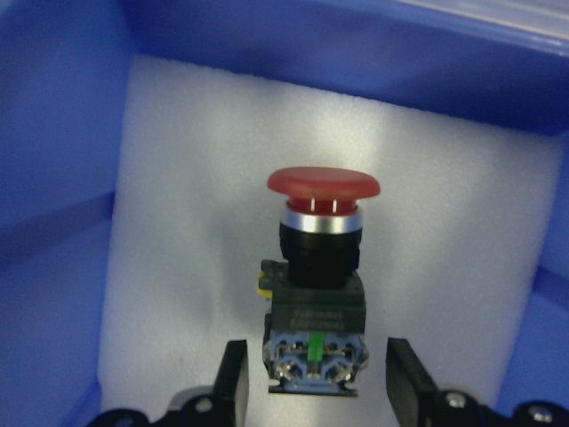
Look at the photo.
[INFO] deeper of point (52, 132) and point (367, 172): Point (367, 172)
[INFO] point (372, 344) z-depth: 18 cm
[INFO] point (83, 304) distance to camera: 15 cm
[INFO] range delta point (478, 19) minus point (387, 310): -6 cm
